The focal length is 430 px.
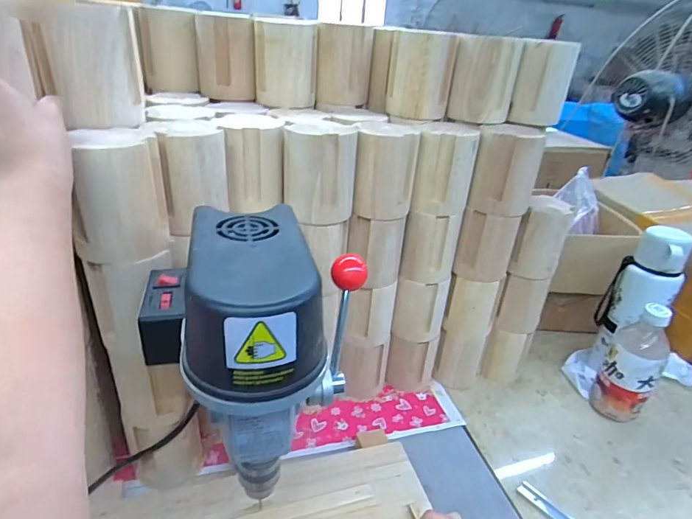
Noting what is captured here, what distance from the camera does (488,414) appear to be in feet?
2.093

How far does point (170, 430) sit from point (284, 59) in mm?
456

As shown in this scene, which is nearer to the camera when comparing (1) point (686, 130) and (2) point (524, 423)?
(2) point (524, 423)

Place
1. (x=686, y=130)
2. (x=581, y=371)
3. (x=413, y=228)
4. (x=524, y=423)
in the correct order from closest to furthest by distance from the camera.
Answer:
(x=413, y=228)
(x=524, y=423)
(x=581, y=371)
(x=686, y=130)

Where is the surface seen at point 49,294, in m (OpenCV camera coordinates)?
(-0.140, 0.017, 0.203)

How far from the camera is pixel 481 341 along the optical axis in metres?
0.652

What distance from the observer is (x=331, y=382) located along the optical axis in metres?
0.340

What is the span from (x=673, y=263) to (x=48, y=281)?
2.331 feet

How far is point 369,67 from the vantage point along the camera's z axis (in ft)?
1.951

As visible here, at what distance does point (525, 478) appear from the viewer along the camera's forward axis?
546 millimetres

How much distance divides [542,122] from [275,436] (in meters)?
0.507

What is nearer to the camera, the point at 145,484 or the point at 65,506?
the point at 65,506

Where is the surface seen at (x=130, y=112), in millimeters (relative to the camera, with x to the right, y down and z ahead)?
(-204, -139, 405)

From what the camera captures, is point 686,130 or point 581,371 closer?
point 581,371

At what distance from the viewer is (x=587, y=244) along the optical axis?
725 mm

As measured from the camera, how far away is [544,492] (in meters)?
0.534

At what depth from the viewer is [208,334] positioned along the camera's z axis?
240 millimetres

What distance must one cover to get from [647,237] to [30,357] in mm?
734

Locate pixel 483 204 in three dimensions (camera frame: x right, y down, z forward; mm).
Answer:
(175, -70, 548)

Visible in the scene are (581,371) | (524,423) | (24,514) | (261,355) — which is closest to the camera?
(24,514)

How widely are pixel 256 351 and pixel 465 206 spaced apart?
1.303ft

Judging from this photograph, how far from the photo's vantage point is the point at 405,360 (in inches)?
25.60

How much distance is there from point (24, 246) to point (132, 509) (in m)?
0.361
